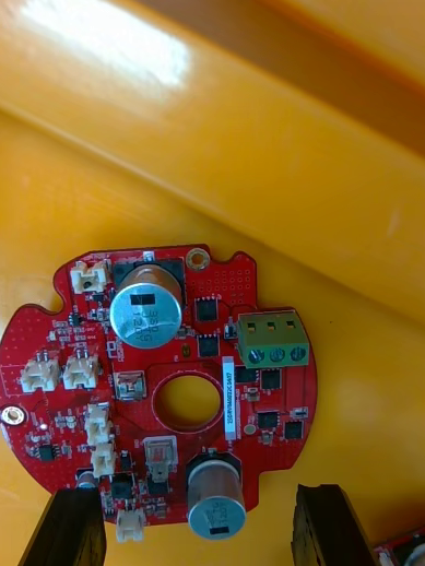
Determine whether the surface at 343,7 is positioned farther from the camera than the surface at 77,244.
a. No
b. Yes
a
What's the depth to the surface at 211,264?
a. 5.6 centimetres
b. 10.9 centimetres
b
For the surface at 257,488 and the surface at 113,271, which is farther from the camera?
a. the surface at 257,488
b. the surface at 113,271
a
